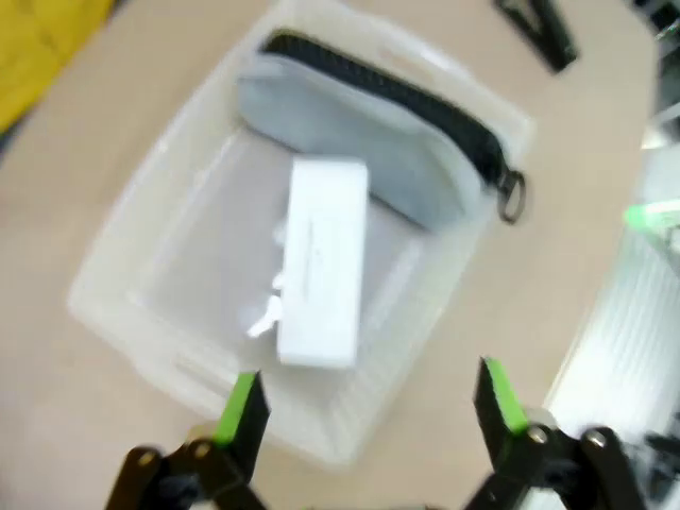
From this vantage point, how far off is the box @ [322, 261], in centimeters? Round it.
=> I'd estimate 24 cm.
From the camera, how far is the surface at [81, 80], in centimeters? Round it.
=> Looks like 29 cm.
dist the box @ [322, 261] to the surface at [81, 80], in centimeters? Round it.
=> Looks like 31 cm.
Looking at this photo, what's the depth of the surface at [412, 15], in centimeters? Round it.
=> 34 cm.
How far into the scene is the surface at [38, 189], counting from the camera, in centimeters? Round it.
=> The camera is 28 cm from the surface at [38, 189].
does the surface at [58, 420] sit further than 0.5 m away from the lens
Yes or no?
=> No
